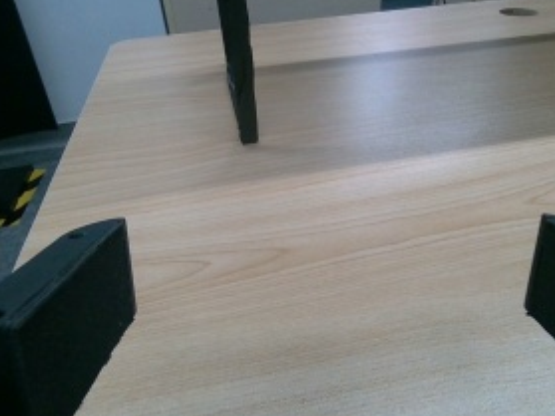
Would you say the surface at column 86, row 261 or the surface at column 458, row 337 is farther from the camera? Answer: the surface at column 458, row 337
Out of the surface at column 185, row 88 and the surface at column 136, row 190, which one is the farther away? Answer: the surface at column 185, row 88
So is the surface at column 498, row 223 further from the camera than 5 in, would you say? Answer: yes
Estimate the distance between the camera and the surface at column 426, row 315. Give it in inches. Answer: 7.6 in
Please compute the straight-line distance between the surface at column 86, row 261 and the surface at column 426, row 315. Give it in inches. Answer: 6.4 in
What's the z-distance of the surface at column 12, row 245 from the camera? Give it in inches. Answer: 54.4 in
How far would I have to move to get from the surface at column 498, row 223 to the surface at column 12, row 245 in a straight line? Give it in inches. Answer: 58.9 in
